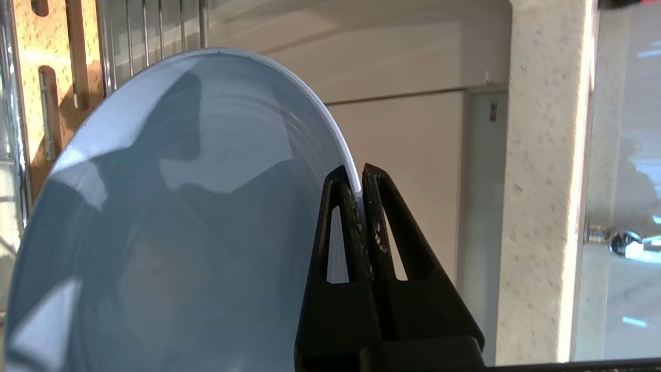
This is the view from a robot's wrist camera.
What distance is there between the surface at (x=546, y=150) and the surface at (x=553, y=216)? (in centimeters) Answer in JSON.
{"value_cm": 4.2}

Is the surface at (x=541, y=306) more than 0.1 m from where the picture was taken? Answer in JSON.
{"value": true}

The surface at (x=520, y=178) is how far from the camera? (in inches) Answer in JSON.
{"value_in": 8.6}

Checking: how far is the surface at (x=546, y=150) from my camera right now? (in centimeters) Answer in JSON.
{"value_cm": 20.8}

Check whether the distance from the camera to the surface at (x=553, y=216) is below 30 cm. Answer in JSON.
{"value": true}

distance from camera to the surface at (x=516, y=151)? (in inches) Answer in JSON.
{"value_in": 8.6}

